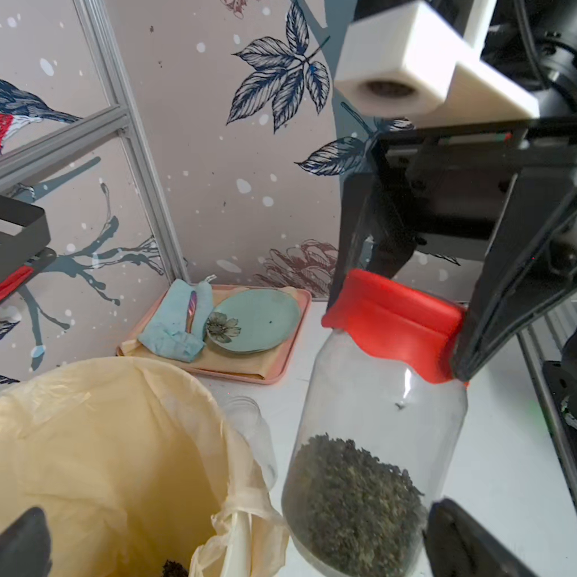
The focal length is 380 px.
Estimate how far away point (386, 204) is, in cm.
21.2
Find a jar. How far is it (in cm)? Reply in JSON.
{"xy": [384, 409], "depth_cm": 16.4}
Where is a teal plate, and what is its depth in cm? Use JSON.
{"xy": [255, 319], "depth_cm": 81.4}
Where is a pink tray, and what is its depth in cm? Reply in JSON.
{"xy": [278, 371], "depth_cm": 69.4}
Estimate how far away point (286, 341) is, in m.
0.751
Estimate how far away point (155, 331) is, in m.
0.818
